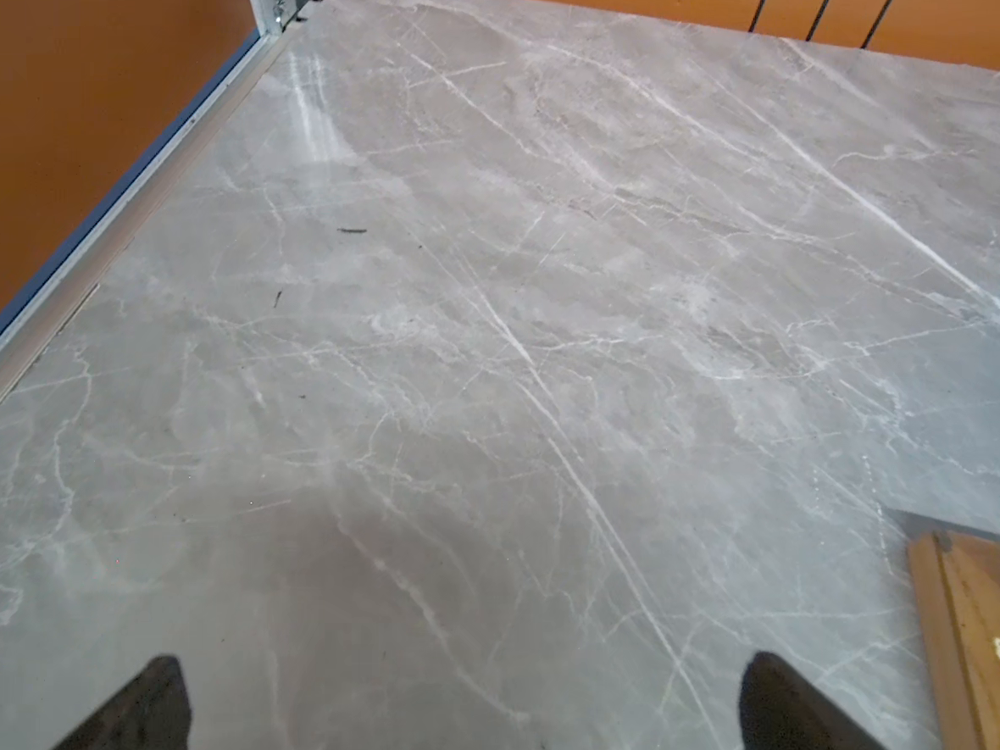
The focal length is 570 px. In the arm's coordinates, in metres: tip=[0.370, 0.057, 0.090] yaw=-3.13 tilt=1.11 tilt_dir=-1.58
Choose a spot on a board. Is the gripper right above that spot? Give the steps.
Board: pixel (998, 592)
Where the gripper would land: (452, 744)
Error right in the picture ≈ 0.160 m
Error up in the picture ≈ 0.032 m
Picture right, in the arm's axes = (cos(yaw), sin(yaw)) = (cos(-3.13), sin(-3.13)) = (-1.000, -0.012)
Picture up, in the arm's axes = (-sin(yaw), cos(yaw)) = (0.012, -1.000)
Move = error right × picture right + error up × picture up = 0.160 × (-1.000, -0.012) + 0.032 × (0.012, -1.000) = (-0.160, -0.034) m
Target = tip + move = (0.370, 0.057) + (-0.160, -0.034) = (0.210, 0.023) m
Length of the move = √((-0.160)² + (-0.034)²) = 0.164 m
Lined up (within 0.02 m)? 0.164 ≥ 0.02, so no
